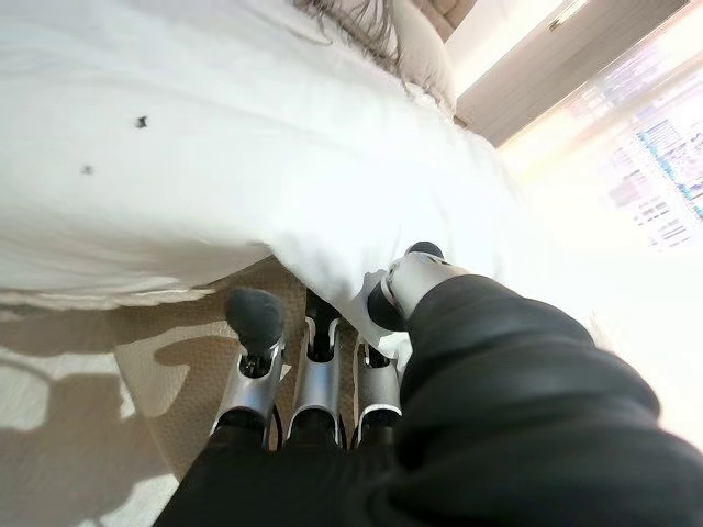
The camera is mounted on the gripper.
Prompt: Estimate the camera's range to the spot at [532, 62].
[A] 139 centimetres
[B] 219 centimetres
[C] 346 centimetres
[D] 546 centimetres
Response: [B]

Prompt: Hey, which is nearer the camera, the spot at [646, 105] or the spot at [381, 47]?
[A] the spot at [381, 47]
[B] the spot at [646, 105]
Response: [A]

Prompt: In this picture, how far from the camera is the spot at [525, 79]?
[A] 226 centimetres
[B] 140 centimetres
[C] 87 centimetres
Response: [A]

